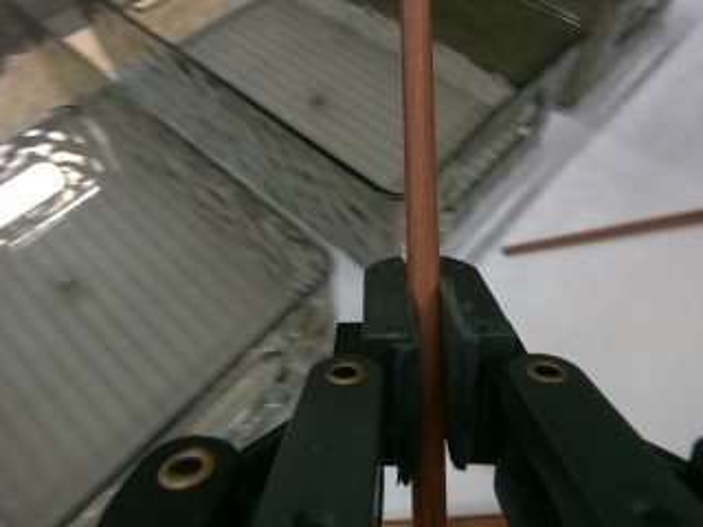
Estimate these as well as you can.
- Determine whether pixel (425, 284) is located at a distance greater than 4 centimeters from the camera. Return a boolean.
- true
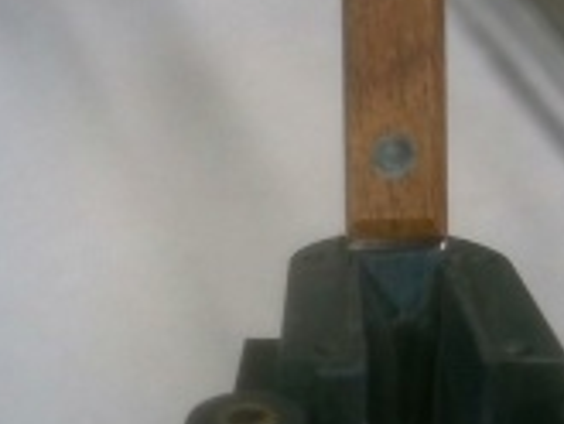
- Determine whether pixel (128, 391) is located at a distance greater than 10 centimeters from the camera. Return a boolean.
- true
